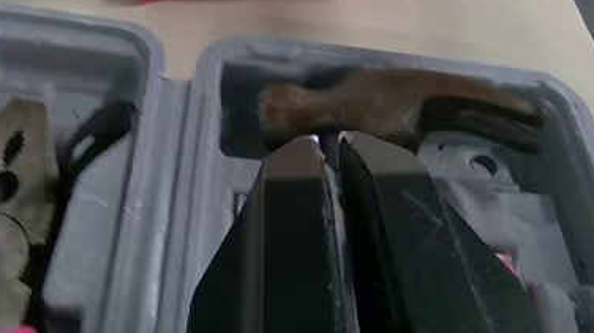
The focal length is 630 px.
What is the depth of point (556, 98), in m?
0.19
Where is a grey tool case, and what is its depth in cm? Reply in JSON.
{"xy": [154, 207], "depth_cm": 14.6}
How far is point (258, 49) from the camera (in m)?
0.18
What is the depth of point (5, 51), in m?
0.18
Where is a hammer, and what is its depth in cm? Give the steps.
Position in the image: (392, 104)
Opposite edges: (259, 107), (540, 112)
Size in pixels = sqrt((540 - 259)**2 + (112 - 107)**2) = 281 px
True size ~ 7.3 cm
Depth = focal length * true size / size in pixels = 630 * 7.3 / 281 = 16.4 cm
